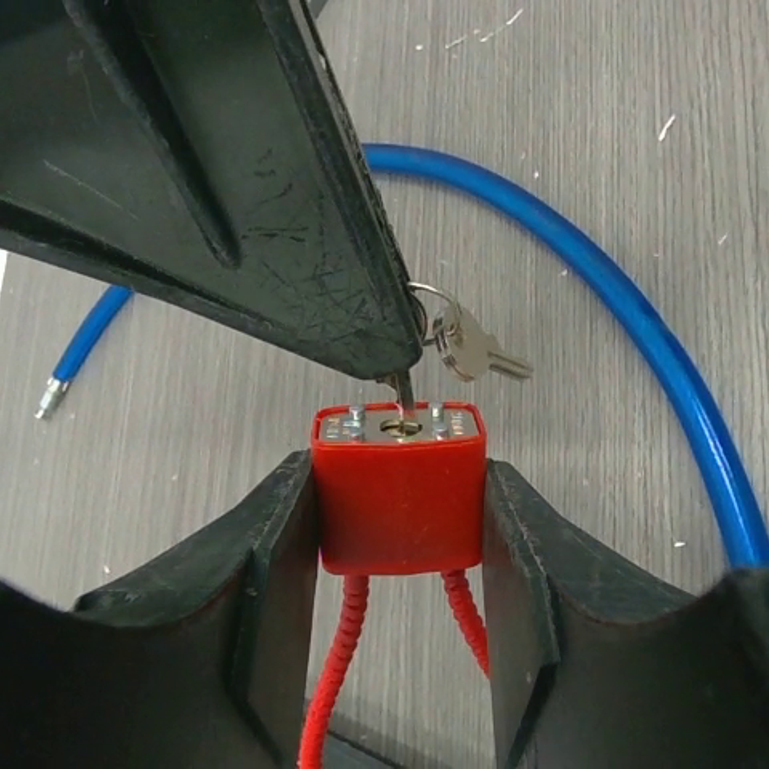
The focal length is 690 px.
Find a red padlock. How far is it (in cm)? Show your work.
Location: (398, 465)
Edges: (397, 411), (400, 573)
Span in the image = sqrt((400 - 397)^2 + (573 - 411)^2) = 162 px
Actual span ≈ 3.2 cm
Distance from the camera = focal length * actual span / span in the image = 690 * 3.2 / 162 = 13.6 cm
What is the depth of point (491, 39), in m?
0.30
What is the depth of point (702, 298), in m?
0.23
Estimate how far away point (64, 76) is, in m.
0.09
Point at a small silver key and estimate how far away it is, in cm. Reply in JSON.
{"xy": [473, 353], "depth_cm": 13.6}
